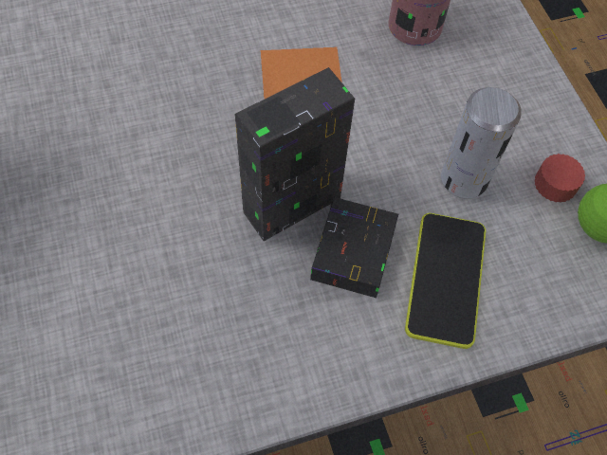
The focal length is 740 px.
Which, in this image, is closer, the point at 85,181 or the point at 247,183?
the point at 247,183

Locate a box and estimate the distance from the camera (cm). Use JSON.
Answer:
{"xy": [354, 247], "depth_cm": 74.9}

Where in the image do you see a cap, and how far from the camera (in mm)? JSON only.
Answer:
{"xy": [560, 177], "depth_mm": 800}

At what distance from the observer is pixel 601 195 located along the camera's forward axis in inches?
29.78

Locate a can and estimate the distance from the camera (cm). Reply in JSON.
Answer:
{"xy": [480, 141], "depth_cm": 71.6}

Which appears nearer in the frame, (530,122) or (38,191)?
(38,191)

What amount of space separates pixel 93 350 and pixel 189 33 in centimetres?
41.5

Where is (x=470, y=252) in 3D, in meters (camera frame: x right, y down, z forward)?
(0.176, 0.026, 0.773)

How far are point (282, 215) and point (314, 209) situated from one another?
4.9cm

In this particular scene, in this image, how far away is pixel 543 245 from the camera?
788 millimetres

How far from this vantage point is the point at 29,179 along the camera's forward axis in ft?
2.651

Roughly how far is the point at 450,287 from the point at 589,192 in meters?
0.179

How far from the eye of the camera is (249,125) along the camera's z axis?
634 mm

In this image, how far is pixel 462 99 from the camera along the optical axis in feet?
2.882

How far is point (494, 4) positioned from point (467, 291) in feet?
1.363

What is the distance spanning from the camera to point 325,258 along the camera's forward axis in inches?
29.21

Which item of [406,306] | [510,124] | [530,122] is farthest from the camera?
[530,122]

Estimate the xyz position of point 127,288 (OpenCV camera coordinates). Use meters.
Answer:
(-0.179, 0.062, 0.751)

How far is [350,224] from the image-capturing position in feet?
2.498

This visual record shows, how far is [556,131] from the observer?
2.823 feet

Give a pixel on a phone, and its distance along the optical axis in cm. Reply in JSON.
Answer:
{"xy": [446, 281], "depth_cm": 75.6}
